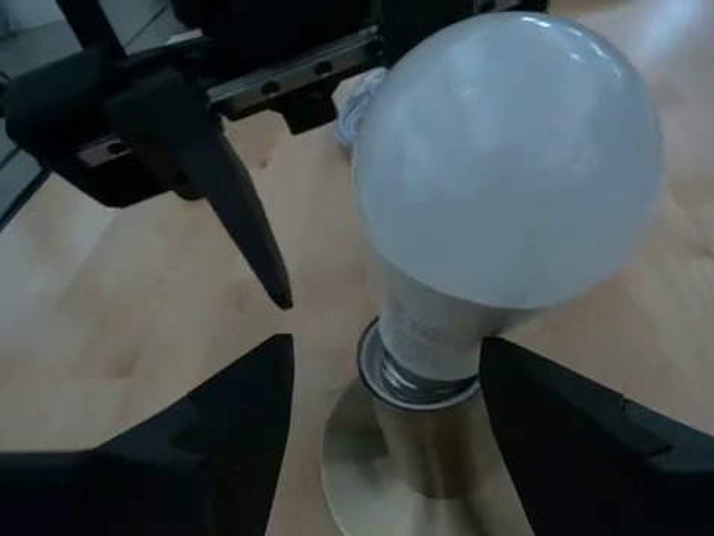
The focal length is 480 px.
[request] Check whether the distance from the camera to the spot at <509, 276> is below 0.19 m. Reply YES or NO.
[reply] YES
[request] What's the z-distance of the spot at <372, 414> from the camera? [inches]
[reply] 8.2 in
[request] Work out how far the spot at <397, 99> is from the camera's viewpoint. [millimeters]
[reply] 85 mm
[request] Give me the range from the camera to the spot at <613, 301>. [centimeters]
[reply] 23.2 cm
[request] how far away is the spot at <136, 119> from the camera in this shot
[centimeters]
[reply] 15.3 cm
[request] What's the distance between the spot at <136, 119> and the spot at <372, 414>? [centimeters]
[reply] 14.7 cm
